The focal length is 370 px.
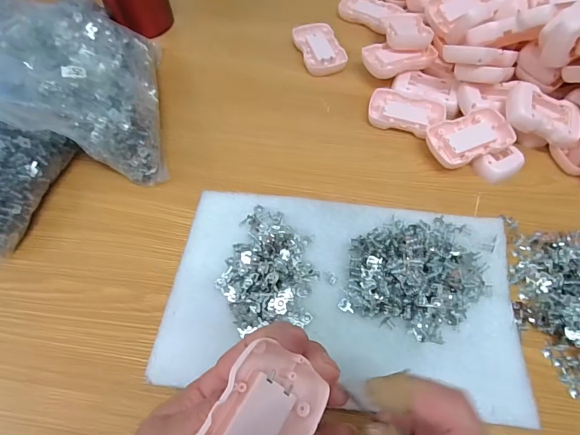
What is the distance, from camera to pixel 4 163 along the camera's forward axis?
0.345 meters

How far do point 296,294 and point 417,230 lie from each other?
126mm

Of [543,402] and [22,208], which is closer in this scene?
[543,402]

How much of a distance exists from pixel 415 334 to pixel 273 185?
20.2 centimetres

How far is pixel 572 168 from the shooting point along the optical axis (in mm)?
402

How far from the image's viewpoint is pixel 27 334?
1.046ft

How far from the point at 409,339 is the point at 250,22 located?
0.472 m

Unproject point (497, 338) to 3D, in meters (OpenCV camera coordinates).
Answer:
(0.178, 0.103, 0.307)

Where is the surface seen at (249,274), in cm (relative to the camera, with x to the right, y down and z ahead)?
(-3.6, 5.1, 32.6)

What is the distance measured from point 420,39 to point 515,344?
0.365m

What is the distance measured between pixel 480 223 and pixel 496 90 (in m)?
0.176

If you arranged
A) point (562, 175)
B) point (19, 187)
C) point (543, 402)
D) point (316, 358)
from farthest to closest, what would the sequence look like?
point (562, 175)
point (19, 187)
point (543, 402)
point (316, 358)

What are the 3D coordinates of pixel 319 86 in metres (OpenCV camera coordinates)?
(0.039, -0.168, 0.476)

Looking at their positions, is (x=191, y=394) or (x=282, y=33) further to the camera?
(x=282, y=33)

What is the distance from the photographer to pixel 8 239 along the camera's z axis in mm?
349

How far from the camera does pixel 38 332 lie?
0.319m

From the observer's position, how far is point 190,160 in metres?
0.409

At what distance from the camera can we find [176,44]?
51.3 centimetres

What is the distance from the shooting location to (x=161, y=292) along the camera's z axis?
0.341 meters

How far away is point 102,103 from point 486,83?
42.8 cm

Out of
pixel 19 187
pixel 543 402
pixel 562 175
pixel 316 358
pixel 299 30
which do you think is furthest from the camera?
pixel 299 30

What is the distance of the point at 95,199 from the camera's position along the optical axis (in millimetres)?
392

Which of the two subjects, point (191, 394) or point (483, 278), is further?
point (483, 278)
